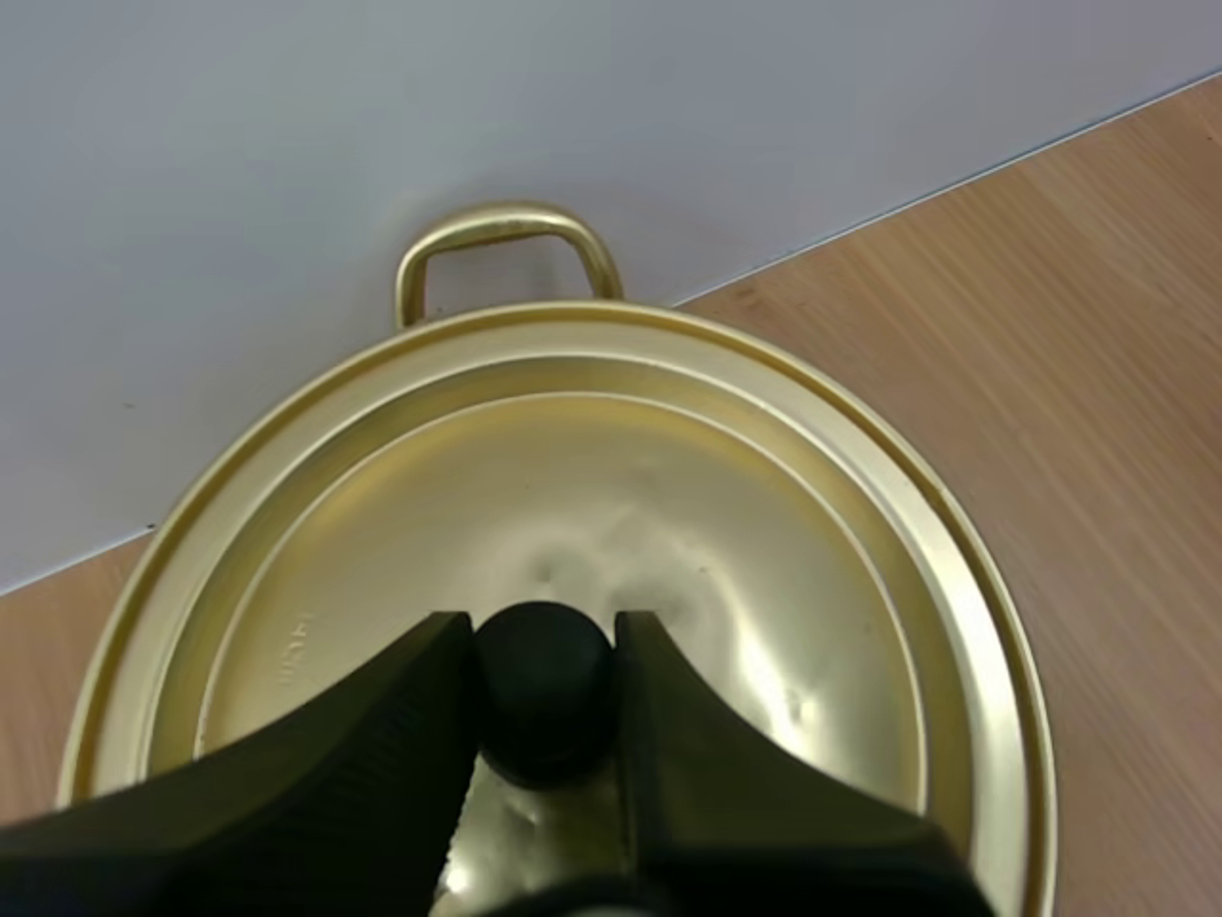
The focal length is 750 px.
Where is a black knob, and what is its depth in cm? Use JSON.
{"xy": [548, 690], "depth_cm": 11.5}
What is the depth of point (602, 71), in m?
0.163
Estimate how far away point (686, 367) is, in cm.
16.1
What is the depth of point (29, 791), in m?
0.204
